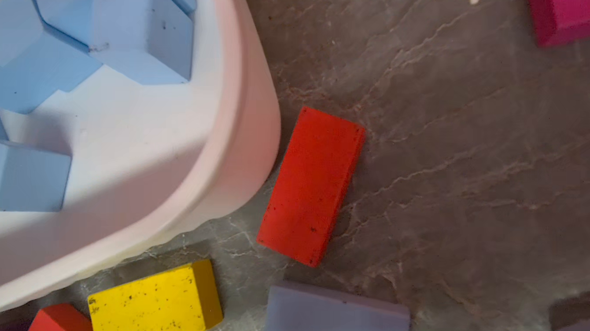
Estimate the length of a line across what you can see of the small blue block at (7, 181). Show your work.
Physical size ≈ 3.0 cm
Edge pixels: (2, 210), (16, 144)
Apparent size = √((16 − 2)² + (210 − 144)²) = 67 px
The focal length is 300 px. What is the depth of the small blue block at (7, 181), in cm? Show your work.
Distance from the camera = focal length × physical size ÷ apparent size = 300 × 3.0 ÷ 67 = 13.4 cm
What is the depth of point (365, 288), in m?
0.136
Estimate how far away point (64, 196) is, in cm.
16.5
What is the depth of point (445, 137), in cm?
13.2
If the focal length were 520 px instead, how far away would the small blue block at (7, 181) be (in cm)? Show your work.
Distance from the camera = focal length × physical size ÷ apparent size = 520 × 3.0 ÷ 67 = 23.3 cm
